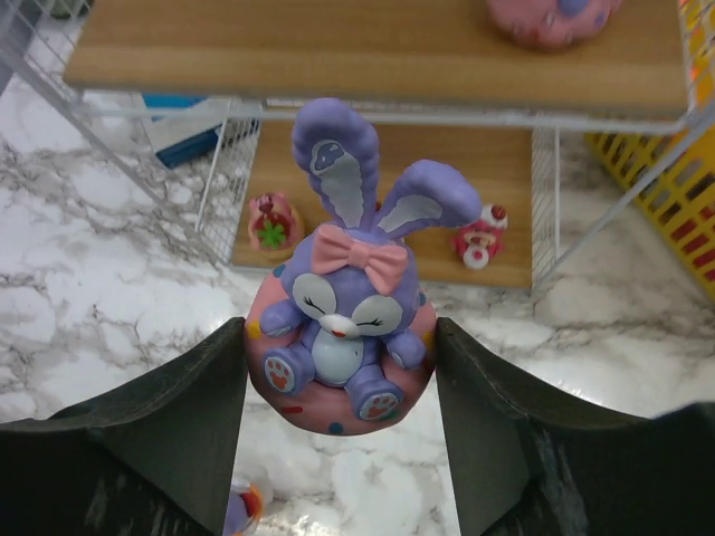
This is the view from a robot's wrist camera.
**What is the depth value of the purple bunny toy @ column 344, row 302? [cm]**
11.8 centimeters

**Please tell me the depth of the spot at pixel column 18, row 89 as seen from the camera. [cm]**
55.1 centimeters

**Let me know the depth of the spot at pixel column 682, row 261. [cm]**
40.7 centimeters

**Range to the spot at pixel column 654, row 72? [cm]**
18.3 centimeters

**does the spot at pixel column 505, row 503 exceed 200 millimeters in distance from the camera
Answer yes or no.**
no

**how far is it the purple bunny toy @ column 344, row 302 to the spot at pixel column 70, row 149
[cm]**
54.4 centimeters

